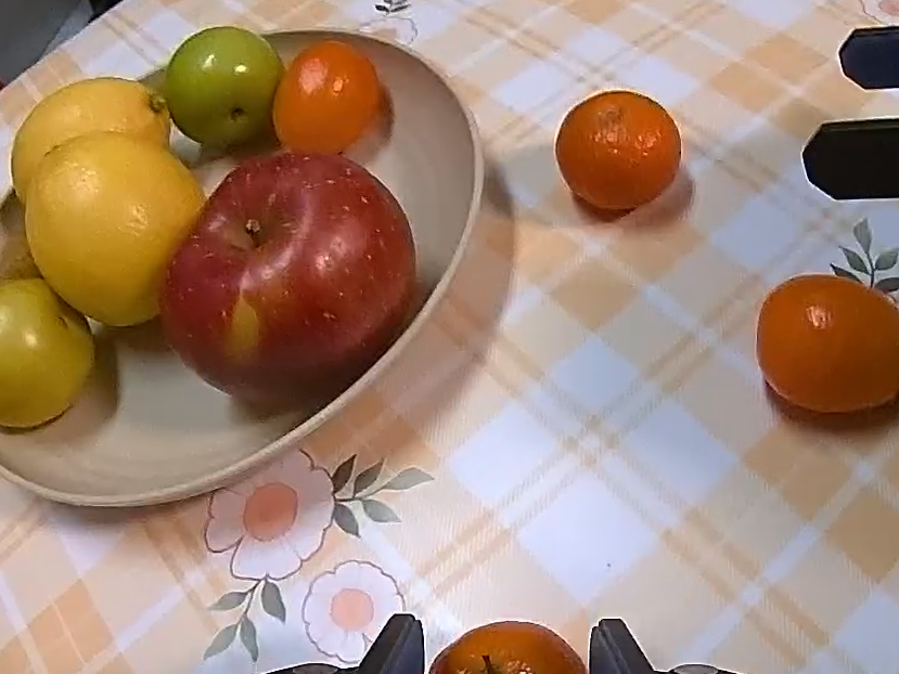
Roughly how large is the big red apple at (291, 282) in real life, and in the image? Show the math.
Real span: about 6.5 cm
Endpoints: (223, 389), (365, 169)
Span in pixels = sqrt((365 - 223)^2 + (389 - 169)^2) = 262 px
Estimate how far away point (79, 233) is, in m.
0.207
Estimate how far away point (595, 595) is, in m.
0.196
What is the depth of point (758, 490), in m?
0.201
